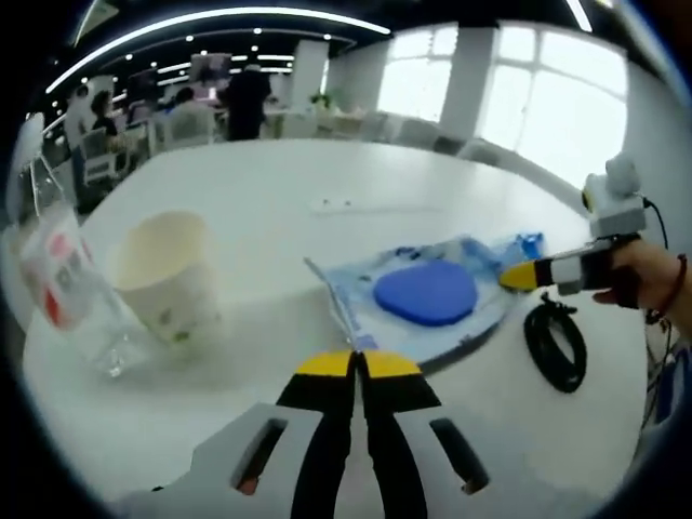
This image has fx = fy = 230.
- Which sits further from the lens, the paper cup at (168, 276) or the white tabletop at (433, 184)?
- Farther: the white tabletop
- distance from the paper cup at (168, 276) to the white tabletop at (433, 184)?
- Estimated: 21.8 inches.
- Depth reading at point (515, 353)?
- Close to 6.2 inches.
